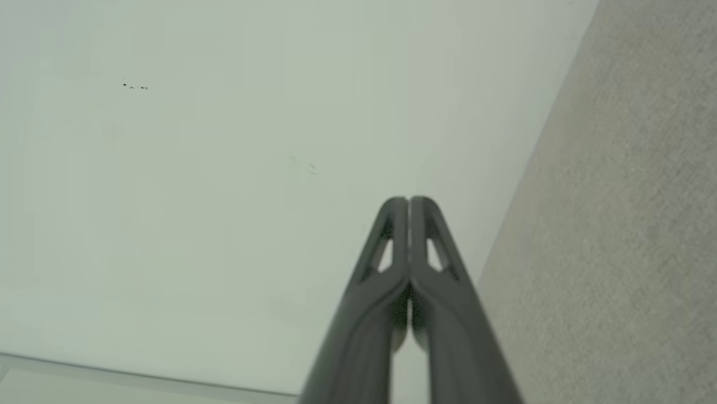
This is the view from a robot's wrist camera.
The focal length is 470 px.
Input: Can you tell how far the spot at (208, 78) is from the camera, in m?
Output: 0.654
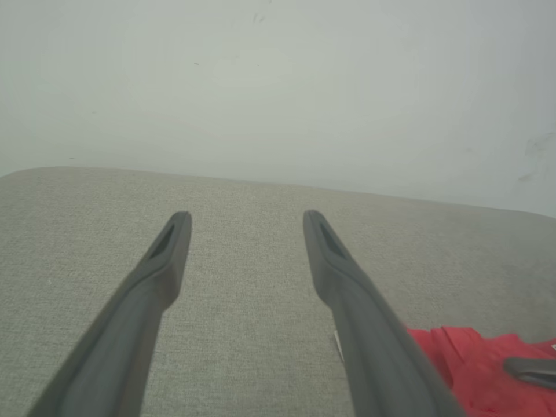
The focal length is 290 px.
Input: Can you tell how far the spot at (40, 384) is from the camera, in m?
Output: 0.182
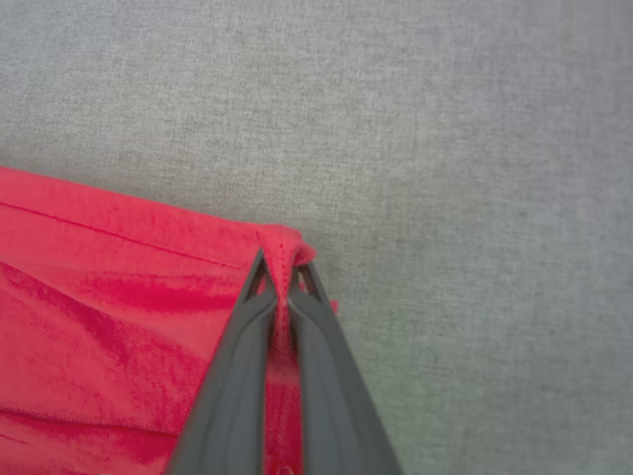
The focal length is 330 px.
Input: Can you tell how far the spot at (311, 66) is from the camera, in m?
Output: 0.158
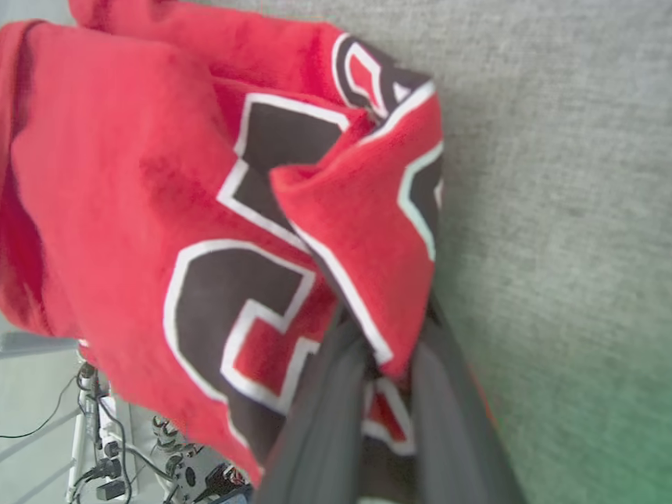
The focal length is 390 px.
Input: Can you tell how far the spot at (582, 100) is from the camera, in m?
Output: 0.066
